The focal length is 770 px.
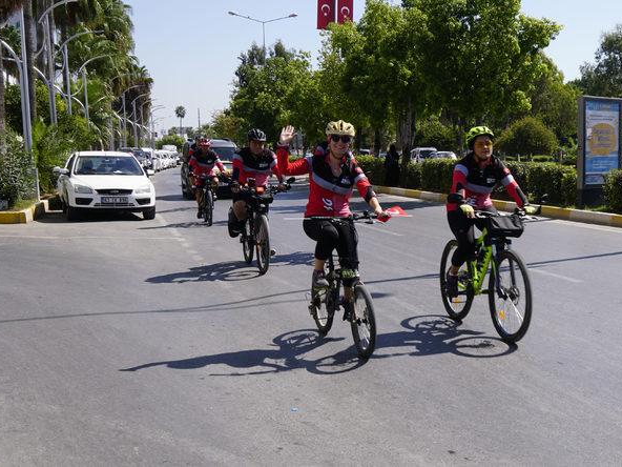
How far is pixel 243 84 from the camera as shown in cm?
7746

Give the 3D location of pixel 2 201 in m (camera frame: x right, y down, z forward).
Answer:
(-6.83, -0.71, 16.98)

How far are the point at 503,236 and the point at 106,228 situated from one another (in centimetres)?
1051

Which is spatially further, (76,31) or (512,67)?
(76,31)

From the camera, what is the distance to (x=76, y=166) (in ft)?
57.8

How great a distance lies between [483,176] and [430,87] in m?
17.0

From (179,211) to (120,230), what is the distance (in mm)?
4681

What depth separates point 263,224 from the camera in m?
9.75

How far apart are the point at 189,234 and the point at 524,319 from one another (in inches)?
363

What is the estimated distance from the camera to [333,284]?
6.11 meters

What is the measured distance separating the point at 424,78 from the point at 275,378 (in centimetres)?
1907

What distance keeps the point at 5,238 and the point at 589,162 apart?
41.4ft

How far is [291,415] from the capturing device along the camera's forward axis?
4480 millimetres

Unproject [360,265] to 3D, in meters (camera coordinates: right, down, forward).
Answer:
(0.66, 0.43, 10.23)

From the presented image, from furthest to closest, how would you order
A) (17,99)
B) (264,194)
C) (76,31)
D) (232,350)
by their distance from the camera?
(76,31) > (17,99) > (264,194) > (232,350)

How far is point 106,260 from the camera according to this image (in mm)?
10734

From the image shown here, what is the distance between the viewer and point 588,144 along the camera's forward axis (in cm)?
1775

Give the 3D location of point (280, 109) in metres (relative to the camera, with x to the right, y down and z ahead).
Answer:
(-2.19, -8.70, 54.11)

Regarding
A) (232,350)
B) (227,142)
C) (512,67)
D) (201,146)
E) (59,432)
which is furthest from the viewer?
(227,142)

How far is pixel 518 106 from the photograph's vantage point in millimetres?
22784

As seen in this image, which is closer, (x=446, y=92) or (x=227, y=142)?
(x=446, y=92)

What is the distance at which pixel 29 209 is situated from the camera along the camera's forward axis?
16.9 m

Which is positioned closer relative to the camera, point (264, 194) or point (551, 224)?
point (264, 194)
